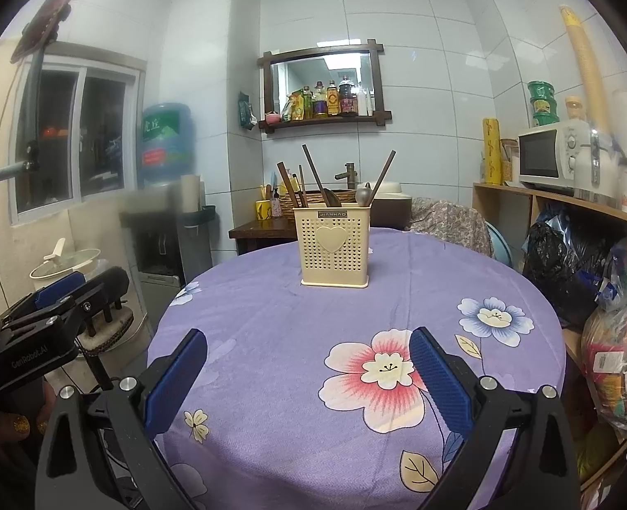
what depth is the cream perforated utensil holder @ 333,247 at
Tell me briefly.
Close to 46.8 centimetres.
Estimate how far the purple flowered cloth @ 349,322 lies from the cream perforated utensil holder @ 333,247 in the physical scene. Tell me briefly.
Close to 15.2 centimetres.
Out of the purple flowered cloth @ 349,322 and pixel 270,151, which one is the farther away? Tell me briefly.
Pixel 270,151.
